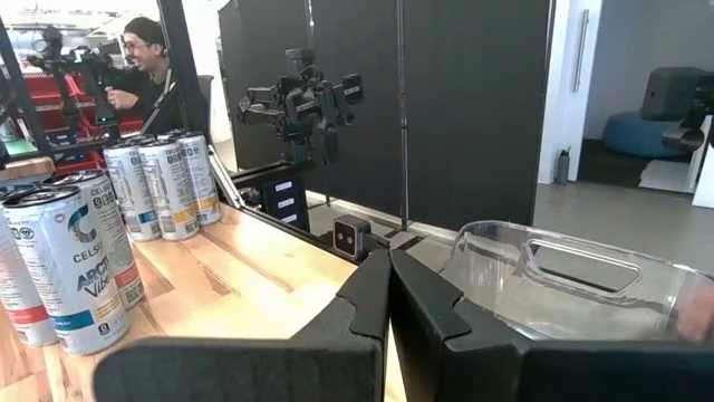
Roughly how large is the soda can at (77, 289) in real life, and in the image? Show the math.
True size ≈ 16.1 cm
Opposite edges: (38, 190), (101, 348)
Apparent size = sqrt((101 - 38)^2 + (348 - 190)^2) = 170 px
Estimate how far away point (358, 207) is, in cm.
285.4
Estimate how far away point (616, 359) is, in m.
0.04
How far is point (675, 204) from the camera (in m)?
2.73
